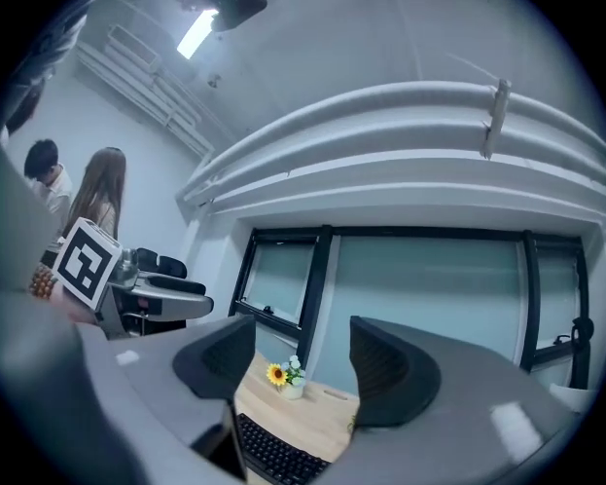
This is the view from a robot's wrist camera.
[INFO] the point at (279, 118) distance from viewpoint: 1.6 metres
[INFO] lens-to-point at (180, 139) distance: 1.5 metres
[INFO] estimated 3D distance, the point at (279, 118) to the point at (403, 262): 2.2 metres
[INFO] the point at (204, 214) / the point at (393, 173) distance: 2.1 metres
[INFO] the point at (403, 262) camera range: 0.9 metres
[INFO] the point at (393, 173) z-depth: 0.8 metres
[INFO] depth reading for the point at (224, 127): 1.8 metres
